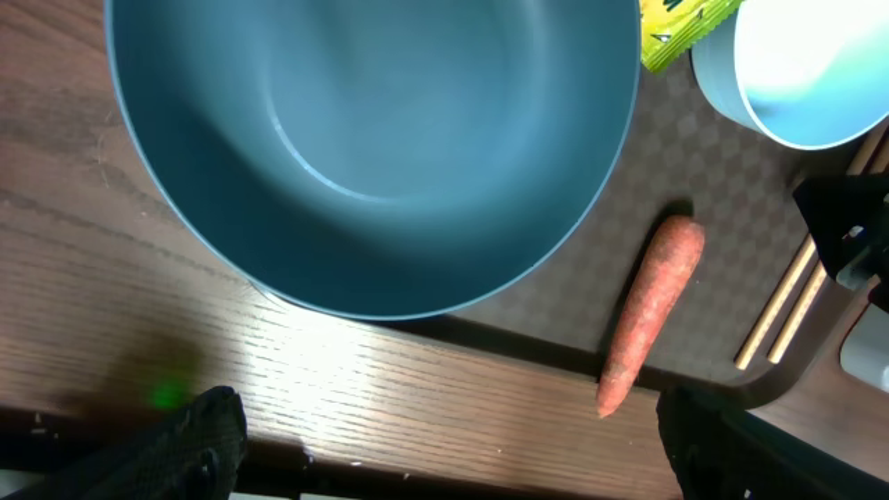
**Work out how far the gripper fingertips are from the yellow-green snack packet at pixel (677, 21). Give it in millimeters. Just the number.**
204

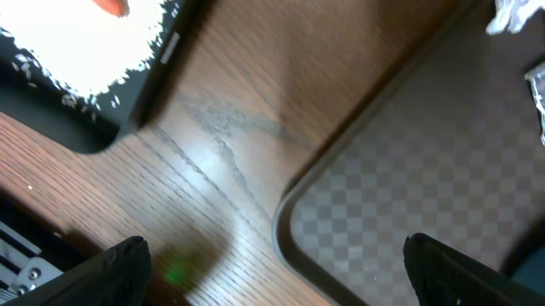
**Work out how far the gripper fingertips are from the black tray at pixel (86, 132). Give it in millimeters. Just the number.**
194

